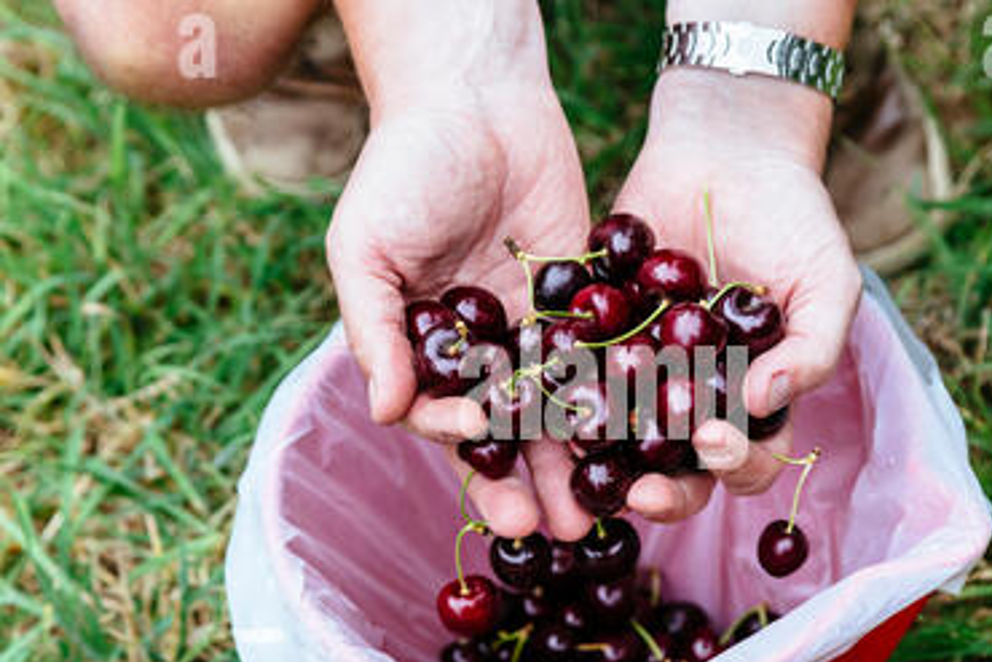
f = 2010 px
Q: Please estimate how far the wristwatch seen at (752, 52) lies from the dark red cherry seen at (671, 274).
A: 116 mm.
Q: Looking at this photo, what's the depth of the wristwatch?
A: 817 mm.
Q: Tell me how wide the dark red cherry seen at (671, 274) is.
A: 25 mm.
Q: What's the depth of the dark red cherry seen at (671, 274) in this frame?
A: 759 mm.
